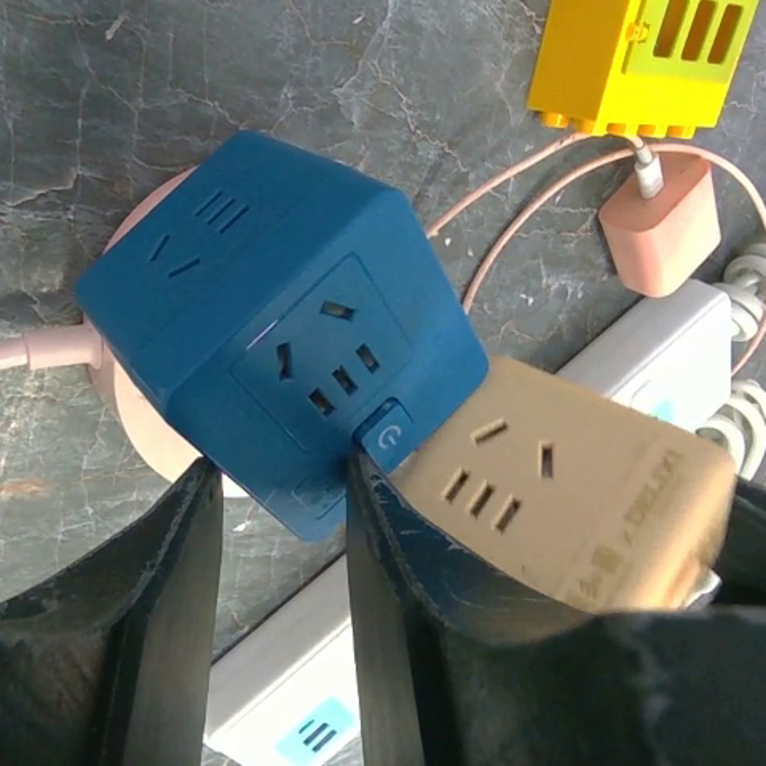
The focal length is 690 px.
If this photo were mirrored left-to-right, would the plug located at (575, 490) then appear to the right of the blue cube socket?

No

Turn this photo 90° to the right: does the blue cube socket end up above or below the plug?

Above

